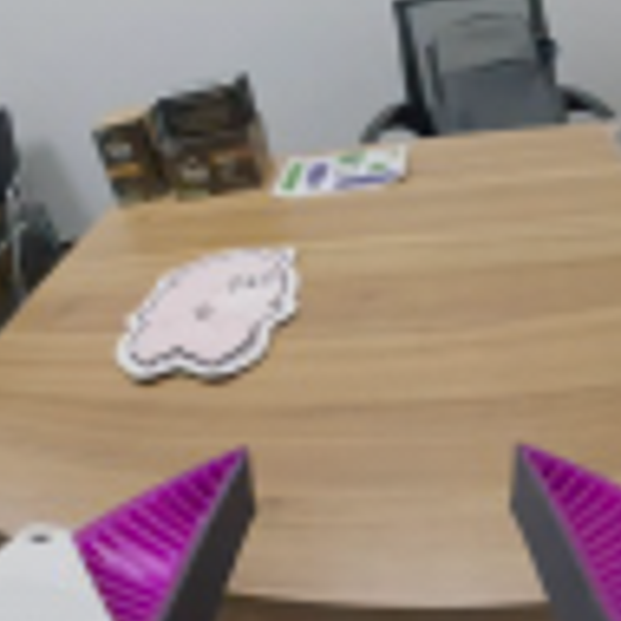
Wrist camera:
The big oval wooden table at (421, 323) lies at roughly 0.527 m from the camera.
The black office chair at (486, 55) is at a depth of 1.293 m.
The estimated depth of the point at (310, 127) from the camera is 2.033 m.
The point at (134, 585) is at a depth of 0.098 m.
Of the point at (558, 356) and the point at (245, 558), the more remote from the camera is the point at (558, 356).
Between the point at (16, 75) and the point at (598, 545), the lens is nearest to the point at (598, 545).
From where the picture was taken, the point at (179, 591) is about 0.099 m away.
